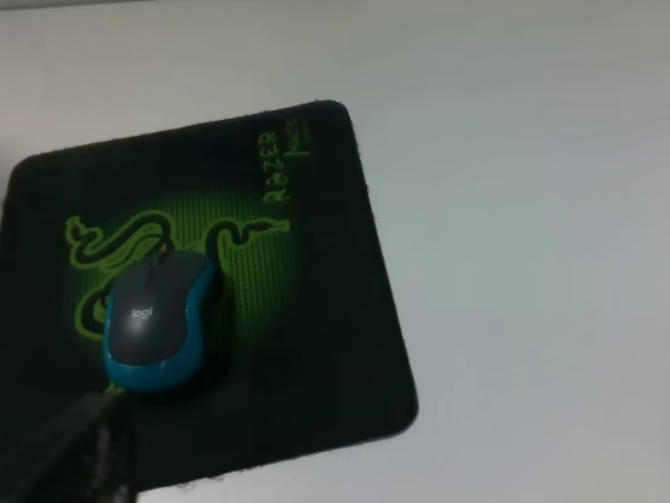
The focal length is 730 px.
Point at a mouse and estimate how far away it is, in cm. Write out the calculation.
Pixel: (158, 298)
Edge pixels: (106, 314), (203, 326)
Size in pixels = sqrt((203 - 106)^2 + (326 - 314)^2) = 98 px
Real size ≈ 5.3 cm
Depth = focal length * real size / size in pixels = 730 * 5.3 / 98 = 39.5 cm
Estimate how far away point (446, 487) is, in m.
0.360
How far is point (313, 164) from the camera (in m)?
0.506
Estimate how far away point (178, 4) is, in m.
0.648
